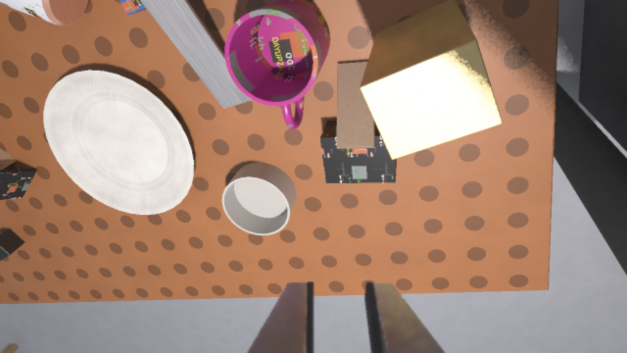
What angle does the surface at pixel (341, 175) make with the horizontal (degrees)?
Roughly 0 deg.

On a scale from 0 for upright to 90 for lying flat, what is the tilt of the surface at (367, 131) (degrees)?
Roughly 53 deg.

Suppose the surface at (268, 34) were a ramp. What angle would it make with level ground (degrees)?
Roughly 0 deg.

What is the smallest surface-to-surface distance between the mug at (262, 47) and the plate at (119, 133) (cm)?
Roughly 14 cm.

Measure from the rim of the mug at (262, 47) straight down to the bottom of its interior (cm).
Roughly 8 cm.

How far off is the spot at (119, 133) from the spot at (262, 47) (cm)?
Roughly 26 cm.

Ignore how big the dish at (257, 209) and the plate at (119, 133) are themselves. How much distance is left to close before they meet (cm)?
Roughly 5 cm.

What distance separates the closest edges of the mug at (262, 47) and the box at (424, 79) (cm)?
Roughly 5 cm.

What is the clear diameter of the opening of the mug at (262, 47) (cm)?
Roughly 8 cm.

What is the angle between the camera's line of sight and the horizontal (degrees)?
Roughly 57 deg.

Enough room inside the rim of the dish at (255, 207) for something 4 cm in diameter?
Yes.

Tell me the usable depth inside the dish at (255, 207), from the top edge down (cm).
Roughly 4 cm.

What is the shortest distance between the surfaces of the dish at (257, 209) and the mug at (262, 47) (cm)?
Roughly 9 cm.

